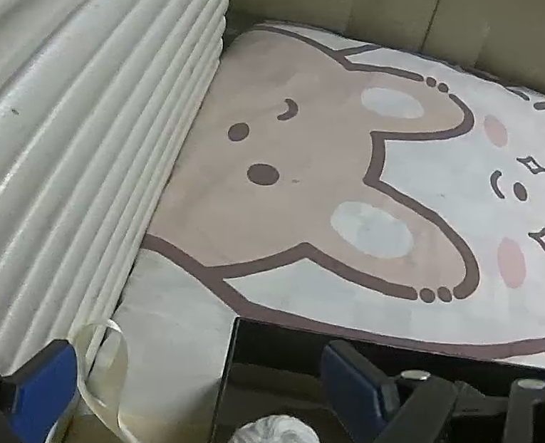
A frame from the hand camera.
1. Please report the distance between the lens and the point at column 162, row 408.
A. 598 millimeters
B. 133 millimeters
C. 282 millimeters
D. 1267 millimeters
C
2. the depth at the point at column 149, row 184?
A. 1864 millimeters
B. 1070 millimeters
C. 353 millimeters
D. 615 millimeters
C
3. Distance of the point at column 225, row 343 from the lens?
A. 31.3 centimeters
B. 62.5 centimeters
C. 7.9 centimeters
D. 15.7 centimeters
A
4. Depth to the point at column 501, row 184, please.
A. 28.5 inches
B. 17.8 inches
B
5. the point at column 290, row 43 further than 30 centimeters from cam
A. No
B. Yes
B
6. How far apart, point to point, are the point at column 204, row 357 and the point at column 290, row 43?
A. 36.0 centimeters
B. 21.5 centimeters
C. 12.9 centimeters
A
